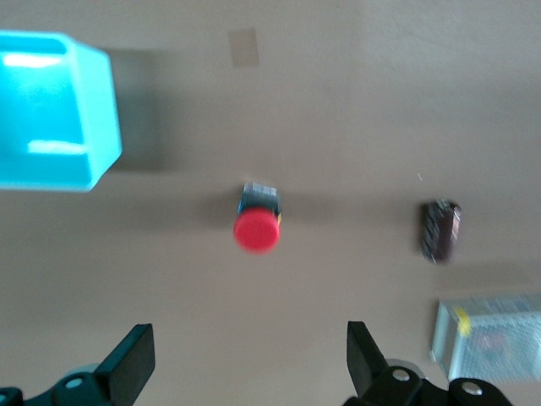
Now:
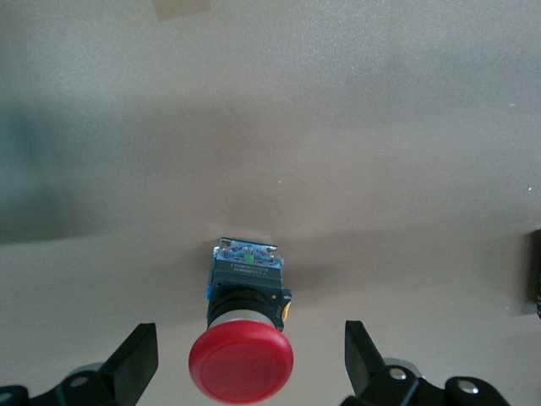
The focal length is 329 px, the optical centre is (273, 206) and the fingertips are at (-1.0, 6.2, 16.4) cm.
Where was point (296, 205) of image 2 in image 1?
[290, 169]
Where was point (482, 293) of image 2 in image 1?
[391, 236]
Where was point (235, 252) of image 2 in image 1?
[255, 188]
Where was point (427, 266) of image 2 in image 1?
[360, 216]
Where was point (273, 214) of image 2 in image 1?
[277, 172]
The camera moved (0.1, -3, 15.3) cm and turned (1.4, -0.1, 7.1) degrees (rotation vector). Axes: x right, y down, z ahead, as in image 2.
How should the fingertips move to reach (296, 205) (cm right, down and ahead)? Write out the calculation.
In image 1: (290, 169)
Lens distortion: small
With the camera's turn undone = (290, 169) rotated by (-1.4, 0.1, -7.1) degrees = (286, 175)
Shift in y = 175 - 205 = -30 px
Pixels from centre = 175 - 206 = -31 px
Depth = (focal length * move down - pixels from centre * move ahead) / shift = (329 * (-3) - (-31) * 15.3) / (-30) = (-987 - (-474.3)) / (-30) = -512.7 / (-30) = 17.1 cm
Right of the camera = (x - centre x) * depth / focal length = (296 - 273) * 17.1 / 329 = 1.2 cm
Down from the camera = (y - centre y) * depth / focal length = (205 - 206) * 17.1 / 329 = -0.1 cm
Offset = (right, down, depth) - fingertips = (1.2, -0.1, 17.1) - (-1.0, 6.2, 16.4) = (2.2, -6.3, 0.7) cm
Is that point where the fingertips would close? no
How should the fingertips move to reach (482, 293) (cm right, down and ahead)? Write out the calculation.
In image 1: (391, 236)
Lens distortion: small
With the camera's turn undone = (391, 236) rotated by (-1.4, 0.1, -7.1) degrees = (395, 229)
Shift in x = 395 - 482 = -87 px
Pixels from centre = 395 - 273 = 122 px
Depth = (focal length * move right - pixels from centre * move ahead) / shift = (329 * 0.1 - 122 * 15.3) / (-87) = (32.9 - 1866.6) / (-87) = -1833.7 / (-87) = 21.1 cm
Right of the camera: about 13.6 cm
Down from the camera: about 5.6 cm
Offset = (right, down, depth) - fingertips = (13.6, 5.6, 21.1) - (-1.0, 6.2, 16.4) = (14.6, -0.6, 4.7) cm
Is that point where the fingertips would close? no
